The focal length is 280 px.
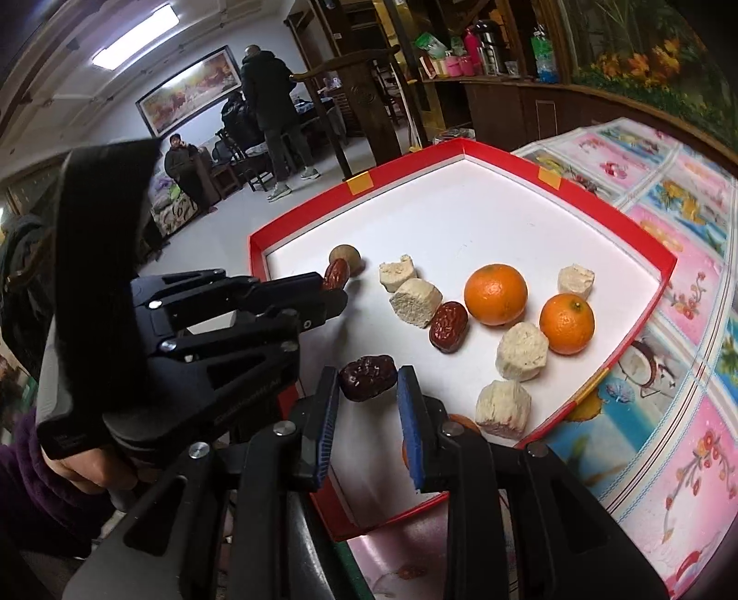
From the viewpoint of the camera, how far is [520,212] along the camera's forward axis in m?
0.201

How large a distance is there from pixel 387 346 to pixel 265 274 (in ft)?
0.442

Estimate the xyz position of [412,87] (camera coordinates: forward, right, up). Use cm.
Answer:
(157.5, 33.3, 155.5)

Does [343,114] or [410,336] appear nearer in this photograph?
[410,336]

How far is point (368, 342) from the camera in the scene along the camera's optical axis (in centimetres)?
16.7

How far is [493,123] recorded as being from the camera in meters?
1.198

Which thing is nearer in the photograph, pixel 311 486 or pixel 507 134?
pixel 311 486

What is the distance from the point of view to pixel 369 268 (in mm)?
207

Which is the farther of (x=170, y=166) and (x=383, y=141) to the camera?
(x=170, y=166)

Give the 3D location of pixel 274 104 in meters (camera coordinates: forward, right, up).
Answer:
(2.034, -0.837, 1.833)

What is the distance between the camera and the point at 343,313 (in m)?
0.187

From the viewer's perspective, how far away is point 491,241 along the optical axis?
18.9 centimetres

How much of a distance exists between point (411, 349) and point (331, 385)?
0.208 feet

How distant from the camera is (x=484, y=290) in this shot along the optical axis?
132 mm

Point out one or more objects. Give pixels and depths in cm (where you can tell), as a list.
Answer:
- flowered tablecloth (683, 286)
- darker date (368, 377): 11.6 cm

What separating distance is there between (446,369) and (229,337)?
0.106m

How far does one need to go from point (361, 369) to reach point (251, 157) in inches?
137.64

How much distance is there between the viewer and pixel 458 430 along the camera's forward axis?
7.5 cm
